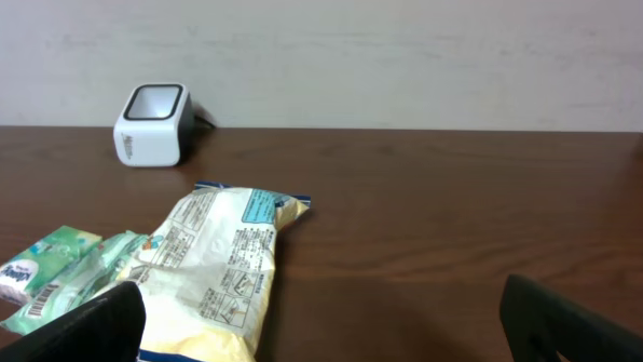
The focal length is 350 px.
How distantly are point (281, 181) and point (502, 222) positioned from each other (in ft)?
0.862

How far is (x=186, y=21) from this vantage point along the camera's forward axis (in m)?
0.512

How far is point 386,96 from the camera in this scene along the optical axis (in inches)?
22.30

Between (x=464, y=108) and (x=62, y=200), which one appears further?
(x=464, y=108)

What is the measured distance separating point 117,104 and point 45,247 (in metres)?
0.358

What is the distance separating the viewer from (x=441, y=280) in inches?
12.24

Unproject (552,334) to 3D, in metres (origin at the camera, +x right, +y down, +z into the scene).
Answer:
(0.051, 0.034, 0.077)

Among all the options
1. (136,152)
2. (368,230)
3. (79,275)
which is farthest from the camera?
(136,152)

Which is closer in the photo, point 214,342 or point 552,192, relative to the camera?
point 214,342

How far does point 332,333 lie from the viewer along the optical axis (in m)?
0.265

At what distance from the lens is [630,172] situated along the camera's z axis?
18.58 inches

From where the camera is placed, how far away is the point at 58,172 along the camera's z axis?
18.69 inches

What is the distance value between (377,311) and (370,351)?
36 millimetres

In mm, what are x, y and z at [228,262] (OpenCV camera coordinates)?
(-71, 62, 266)

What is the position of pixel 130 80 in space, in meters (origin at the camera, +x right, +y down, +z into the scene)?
(-0.310, -0.162, 0.560)

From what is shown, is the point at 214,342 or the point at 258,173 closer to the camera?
the point at 214,342

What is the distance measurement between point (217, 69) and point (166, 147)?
16.1cm

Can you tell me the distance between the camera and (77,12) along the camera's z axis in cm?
51.0

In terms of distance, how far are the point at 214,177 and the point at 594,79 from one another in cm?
59.4

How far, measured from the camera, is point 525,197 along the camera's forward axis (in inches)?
16.61

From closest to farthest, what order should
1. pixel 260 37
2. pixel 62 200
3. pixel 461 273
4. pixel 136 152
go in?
pixel 461 273 → pixel 62 200 → pixel 136 152 → pixel 260 37

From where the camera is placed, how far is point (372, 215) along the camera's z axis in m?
0.392

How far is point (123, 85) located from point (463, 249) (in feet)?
1.832
